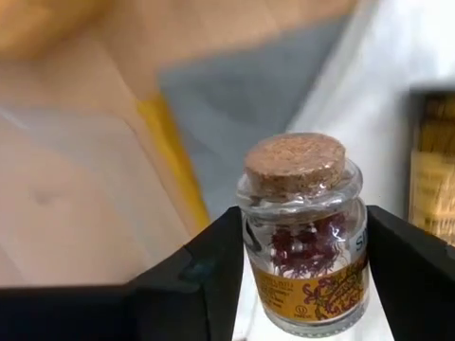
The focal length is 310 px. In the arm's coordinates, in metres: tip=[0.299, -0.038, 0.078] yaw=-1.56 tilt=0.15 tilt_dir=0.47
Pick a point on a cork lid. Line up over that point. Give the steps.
Cork lid: pixel (295, 163)
Spot straight below the gripper: (302, 222)
Error right in the image ≈ -0.003 m
Error up in the image ≈ 0.025 m
Image right, in the arm's axes = (cos(yaw), sin(yaw)) = (cos(-1.56), sin(-1.56)) = (0.011, -1.000)
Image up, in the arm's axes = (-sin(yaw), cos(yaw)) = (1.000, 0.011)
Move = error right × image right + error up × image up = -0.003 × (0.011, -1.000) + 0.025 × (1.000, 0.011) = (0.025, 0.003) m
Goal = tip + move = (0.299, -0.038) + (0.025, 0.003) = (0.324, -0.035) m
Distance to move = √(0.025² + 0.003²) = 0.025 m
Lined up before the move (within 0.02 m)? 0.025 ≥ 0.02, so no
